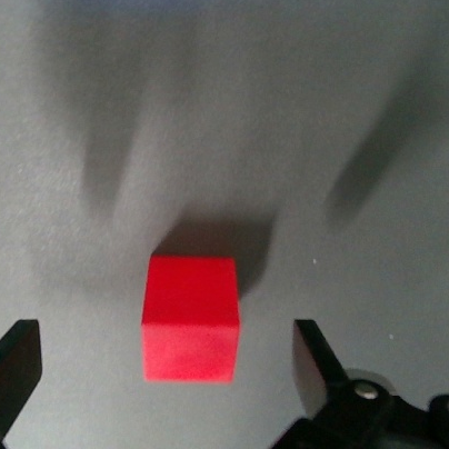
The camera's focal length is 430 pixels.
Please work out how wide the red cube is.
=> Around 0.033 metres.
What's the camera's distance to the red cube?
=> Around 0.150 metres.
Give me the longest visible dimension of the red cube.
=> Around 0.047 metres.
